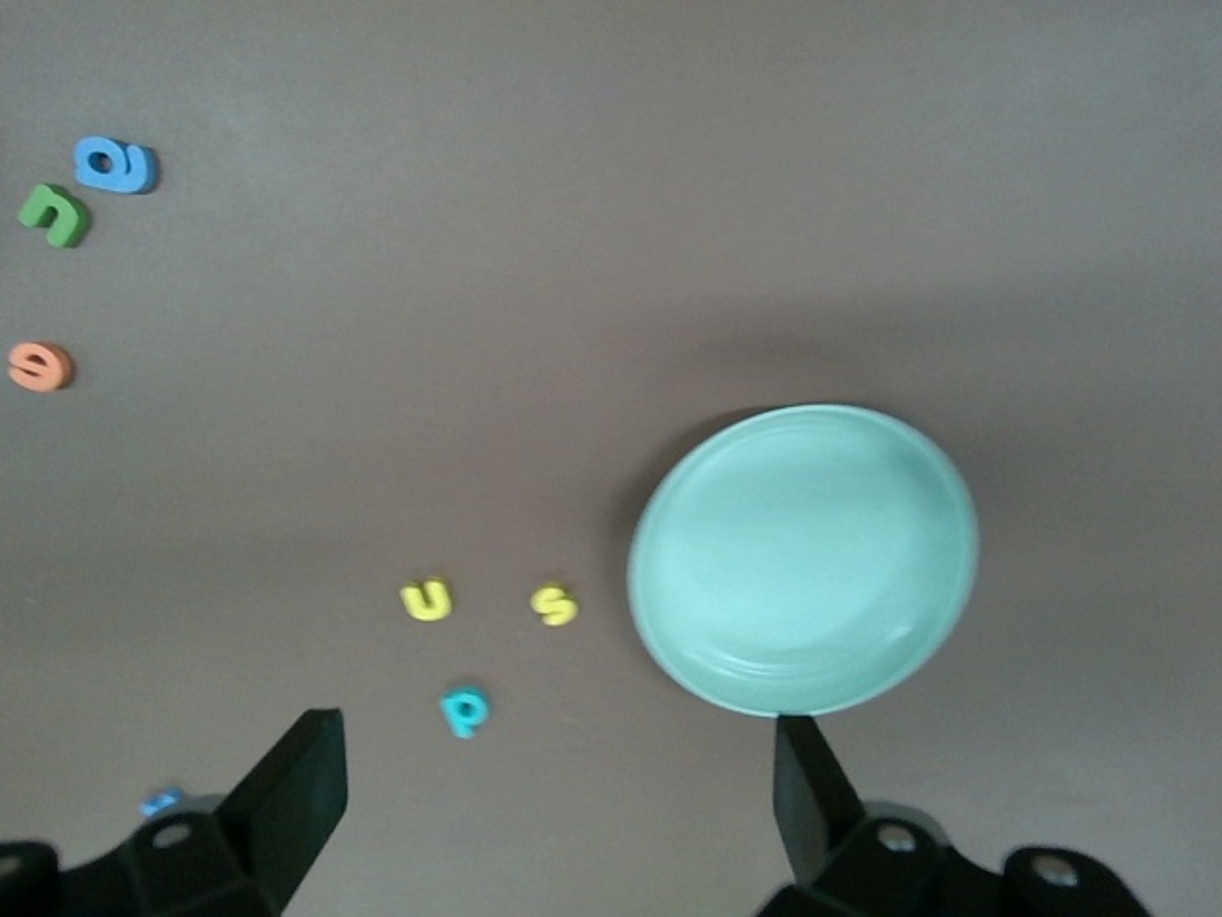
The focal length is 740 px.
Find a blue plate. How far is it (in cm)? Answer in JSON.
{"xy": [804, 558], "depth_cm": 44.2}
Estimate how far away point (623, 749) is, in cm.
48.6
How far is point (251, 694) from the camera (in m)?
0.461
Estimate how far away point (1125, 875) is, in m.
0.532
